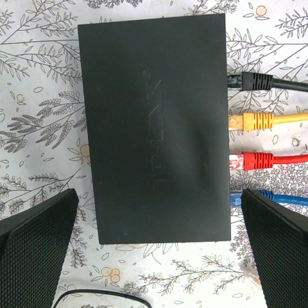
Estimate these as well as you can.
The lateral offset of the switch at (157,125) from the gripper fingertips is 0.3 cm to the left.
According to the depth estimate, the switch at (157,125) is 19.2 cm from the camera.
